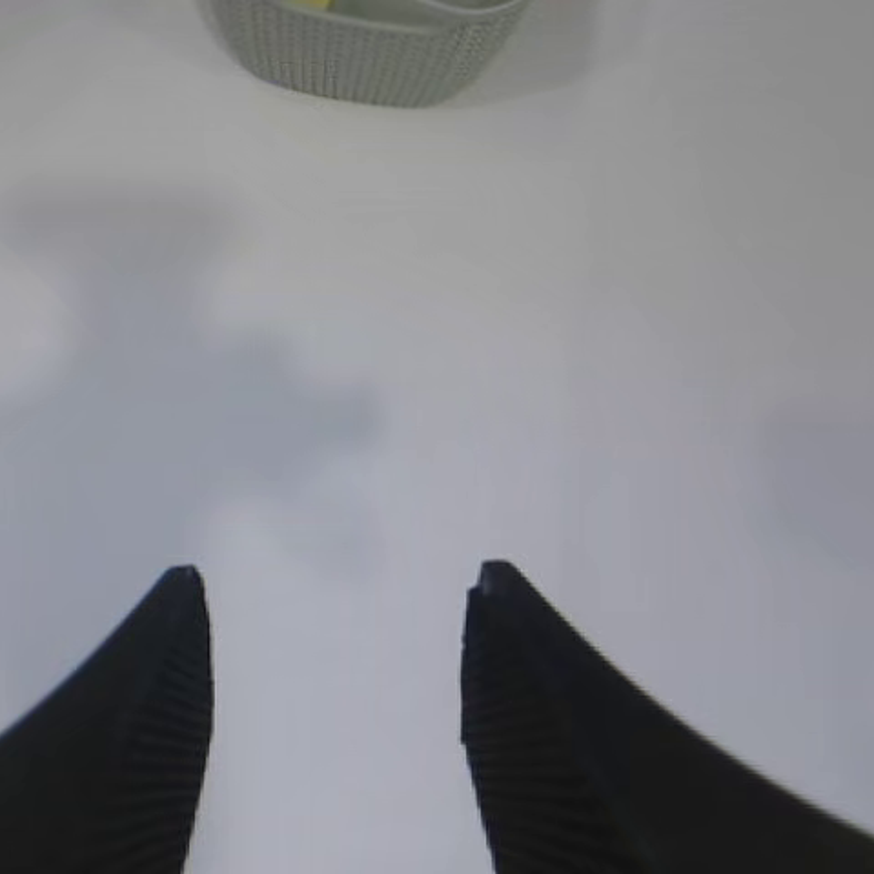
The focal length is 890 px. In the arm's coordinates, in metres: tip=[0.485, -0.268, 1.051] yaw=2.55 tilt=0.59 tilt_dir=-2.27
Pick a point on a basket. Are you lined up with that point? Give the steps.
Basket: at (385, 53)
Going straight down, the gripper lands at: (280, 561)
Error right in the image ≈ 0.045 m
Error up in the image ≈ 0.217 m
Image right, in the arm's axes = (cos(yaw), sin(yaw)) = (cos(2.55), sin(2.55)) = (-0.830, 0.558)
Image up, in the arm's axes = (-sin(yaw), cos(yaw)) = (-0.558, -0.830)
Move = error right × image right + error up × image up = 0.045 × (-0.830, 0.558) + 0.217 × (-0.558, -0.830) = (-0.158, -0.155) m
Target = tip + move = (0.485, -0.268) + (-0.158, -0.155) = (0.327, -0.423) m
Distance to move = √((-0.158)² + (-0.155)²) = 0.221 m
Lined up (within 0.02 m)? 0.221 ≥ 0.02, so no
